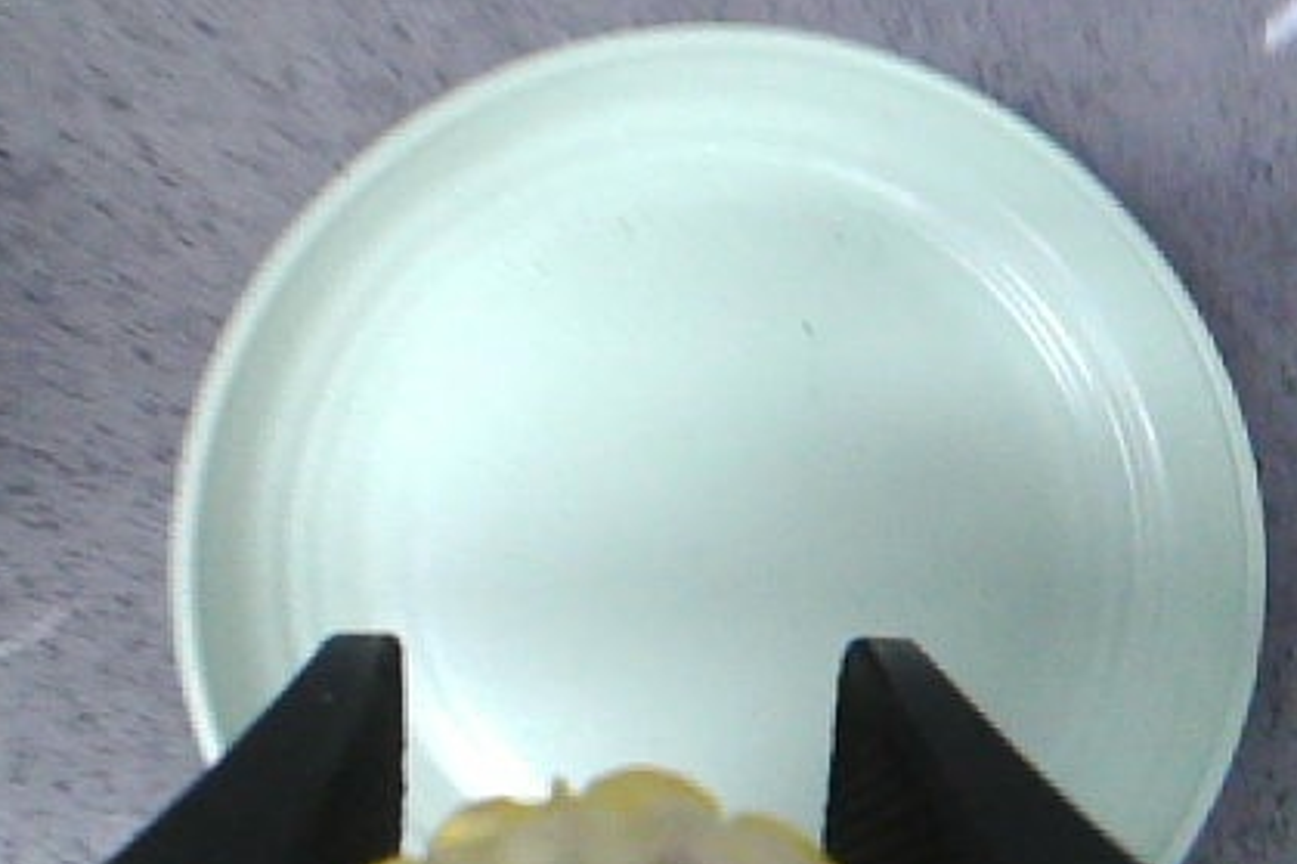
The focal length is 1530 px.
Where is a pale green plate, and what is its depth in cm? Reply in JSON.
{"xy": [701, 354], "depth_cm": 31.0}
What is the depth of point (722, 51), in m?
0.301
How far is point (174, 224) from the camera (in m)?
0.319
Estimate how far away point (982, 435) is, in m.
0.306
